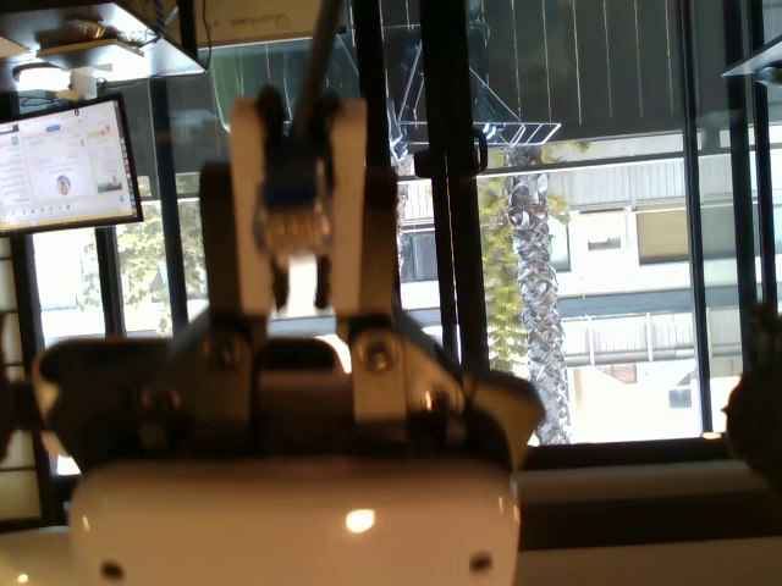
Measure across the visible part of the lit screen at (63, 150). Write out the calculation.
Real size ~ 30.1 cm
Opposite edges: (59, 108), (71, 227)
Apparent size = sqrt((71 - 59)**2 + (227 - 108)**2) = 120 px
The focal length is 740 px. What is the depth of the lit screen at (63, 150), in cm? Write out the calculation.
Distance = focal length * real size / apparent size = 740 * 30.1 / 120 = 185.6 cm
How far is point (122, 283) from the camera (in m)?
2.70
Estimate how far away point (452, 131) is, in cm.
242.3
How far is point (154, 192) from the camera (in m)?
2.65
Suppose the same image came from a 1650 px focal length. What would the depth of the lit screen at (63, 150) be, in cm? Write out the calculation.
Distance = focal length * real size / apparent size = 1650 * 30.1 / 120 = 413.9 cm
